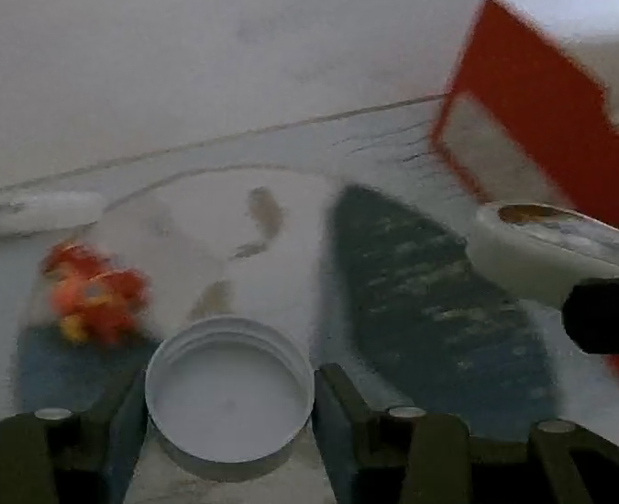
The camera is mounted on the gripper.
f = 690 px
**Question:** What's the distance from my viewpoint to the counter at pixel [145, 47]? A rough figure will do. Answer in a sentence. If it isn't there, say "unknown".
**Answer:** It's 17 in away.

**Question:** How far from the camera would you say the surface at [256, 103] is? A rough figure will do. Answer in a sentence.
**Answer:** Its depth is about 16 in.

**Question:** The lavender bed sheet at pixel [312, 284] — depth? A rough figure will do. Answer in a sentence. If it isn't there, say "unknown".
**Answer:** unknown

**Question:** The surface at [305, 248] from the surface at [479, 154], distance? A rough figure will do. Tell me briefly.
**Answer:** About 5 in apart.

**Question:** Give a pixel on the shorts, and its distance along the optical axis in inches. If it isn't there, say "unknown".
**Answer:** unknown

